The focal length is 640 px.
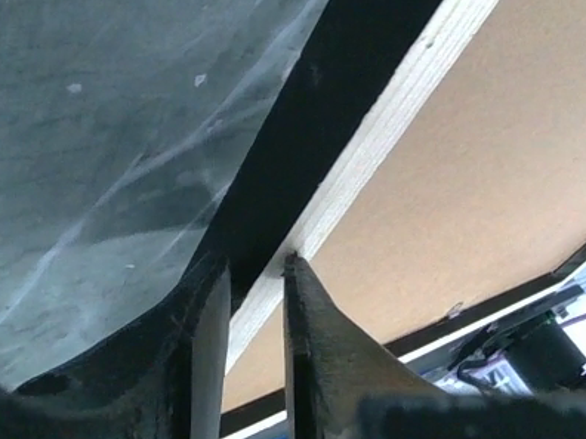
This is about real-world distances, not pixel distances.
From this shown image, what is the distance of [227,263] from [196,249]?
0.074ft

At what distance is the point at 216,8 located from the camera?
0.331 ft

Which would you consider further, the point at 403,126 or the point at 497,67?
the point at 497,67

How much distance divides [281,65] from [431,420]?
0.321ft

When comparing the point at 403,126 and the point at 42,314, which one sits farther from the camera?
the point at 42,314

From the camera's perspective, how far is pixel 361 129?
0.119 m

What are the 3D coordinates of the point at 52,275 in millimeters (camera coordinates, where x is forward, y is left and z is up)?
(138, 52, -12)

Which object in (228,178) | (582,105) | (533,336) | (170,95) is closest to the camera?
(170,95)

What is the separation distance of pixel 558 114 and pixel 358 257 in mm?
79

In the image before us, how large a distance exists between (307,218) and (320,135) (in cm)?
2.1

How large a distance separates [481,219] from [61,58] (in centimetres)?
19.7

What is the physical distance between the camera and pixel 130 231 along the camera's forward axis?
14.0 centimetres

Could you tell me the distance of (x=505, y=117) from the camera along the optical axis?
0.604 ft

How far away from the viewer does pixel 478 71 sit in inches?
5.98

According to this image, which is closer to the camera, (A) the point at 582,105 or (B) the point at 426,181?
(B) the point at 426,181

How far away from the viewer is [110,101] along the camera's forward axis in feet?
0.344

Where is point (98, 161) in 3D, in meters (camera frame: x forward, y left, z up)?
(0.116, 0.036, 0.011)

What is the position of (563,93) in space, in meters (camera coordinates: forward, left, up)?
(0.193, -0.082, 0.038)

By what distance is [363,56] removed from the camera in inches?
4.43

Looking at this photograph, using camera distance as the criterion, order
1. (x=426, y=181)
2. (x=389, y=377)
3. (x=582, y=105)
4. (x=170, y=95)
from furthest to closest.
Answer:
(x=582, y=105)
(x=426, y=181)
(x=170, y=95)
(x=389, y=377)

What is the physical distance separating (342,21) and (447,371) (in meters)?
0.529

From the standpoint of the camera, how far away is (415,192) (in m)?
0.193

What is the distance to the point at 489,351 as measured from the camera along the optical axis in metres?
0.598
